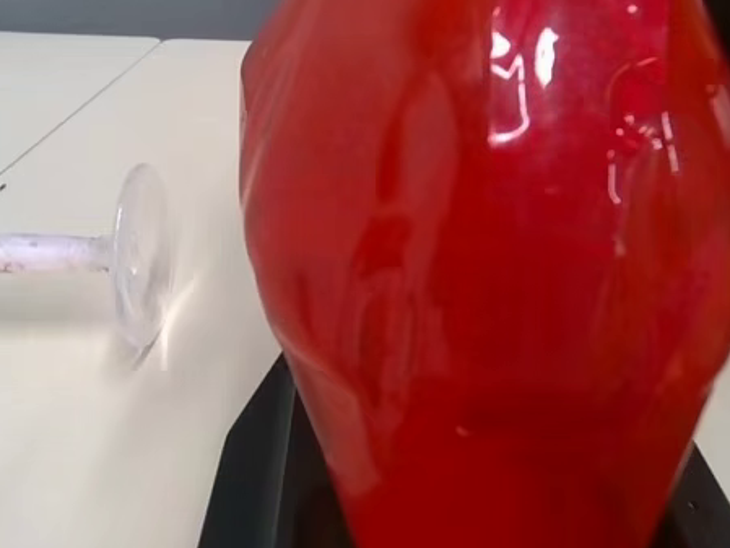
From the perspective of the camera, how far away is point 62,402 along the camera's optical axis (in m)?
0.23

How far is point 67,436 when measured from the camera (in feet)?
0.71

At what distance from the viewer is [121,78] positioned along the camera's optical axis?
48.3 cm

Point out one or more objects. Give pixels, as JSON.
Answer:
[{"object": "red drink", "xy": [506, 274]}, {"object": "wine glass", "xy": [101, 249]}]

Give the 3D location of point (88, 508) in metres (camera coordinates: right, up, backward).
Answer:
(-0.084, -0.071, -0.196)

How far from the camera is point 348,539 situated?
0.07m

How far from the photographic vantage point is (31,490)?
0.20m

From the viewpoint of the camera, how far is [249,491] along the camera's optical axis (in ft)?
0.20

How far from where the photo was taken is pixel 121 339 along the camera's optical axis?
0.25 meters

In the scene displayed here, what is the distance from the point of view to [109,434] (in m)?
0.22

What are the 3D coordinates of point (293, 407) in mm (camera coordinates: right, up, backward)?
(-7, -13, -62)
